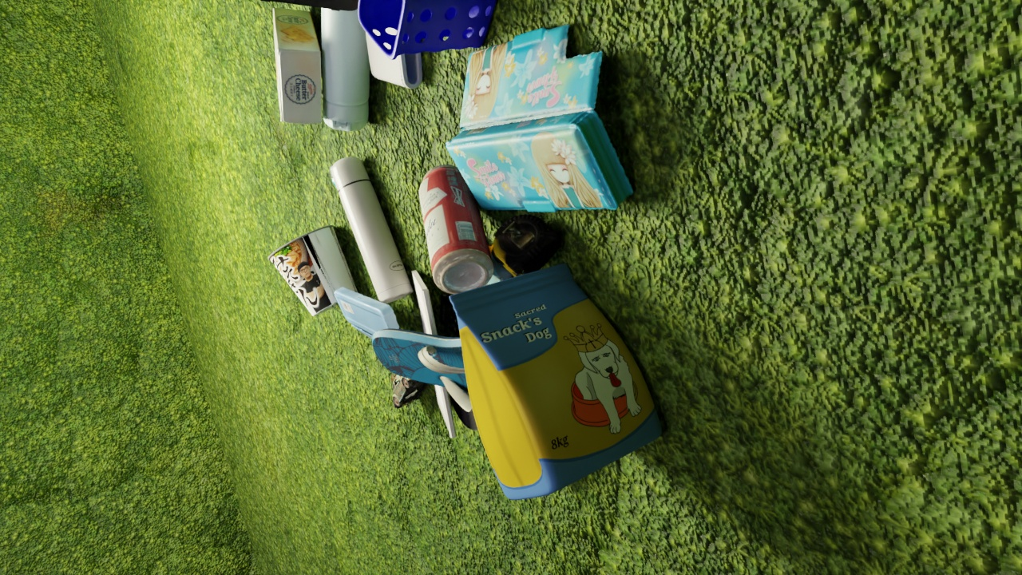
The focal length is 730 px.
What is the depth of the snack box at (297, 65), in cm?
106.5
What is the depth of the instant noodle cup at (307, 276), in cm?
125.4
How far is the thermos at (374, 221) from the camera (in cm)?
109.9
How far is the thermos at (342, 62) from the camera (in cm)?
99.9
